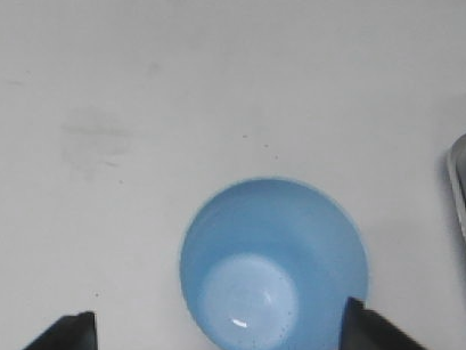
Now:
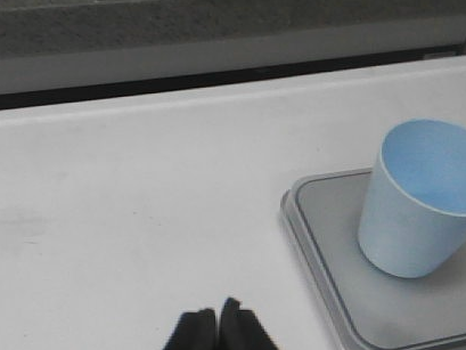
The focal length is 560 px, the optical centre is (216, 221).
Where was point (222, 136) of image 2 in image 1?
[375, 29]
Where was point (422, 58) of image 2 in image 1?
out of view
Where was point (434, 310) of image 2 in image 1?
out of view
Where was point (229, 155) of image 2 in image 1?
[381, 62]
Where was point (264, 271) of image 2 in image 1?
[409, 246]
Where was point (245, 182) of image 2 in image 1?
[398, 108]
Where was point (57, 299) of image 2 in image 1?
[139, 250]
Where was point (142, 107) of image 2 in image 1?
out of view
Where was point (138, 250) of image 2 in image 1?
hidden
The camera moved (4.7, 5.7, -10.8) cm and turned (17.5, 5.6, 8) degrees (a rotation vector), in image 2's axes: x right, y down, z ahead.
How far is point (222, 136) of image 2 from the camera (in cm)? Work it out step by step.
In image 1: (375, 29)
Lens distortion: small
With the camera's turn undone = (375, 29) rotated by (-17.5, -5.6, -8) degrees = (295, 194)
Shift in x = 295 - 222 = 73 px
Pixels from centre = 295 - 216 = 79 px
Depth = (focal length * move right - pixels from centre * move ahead) / shift = (560 * 4.7 - 79 * (-10.8)) / 73 = (2632 - (-853.2)) / 73 = 3485.2 / 73 = 47.7 cm
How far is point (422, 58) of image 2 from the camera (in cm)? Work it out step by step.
In image 1: out of view, so can't triangulate
Estimated depth: about 58.9 cm
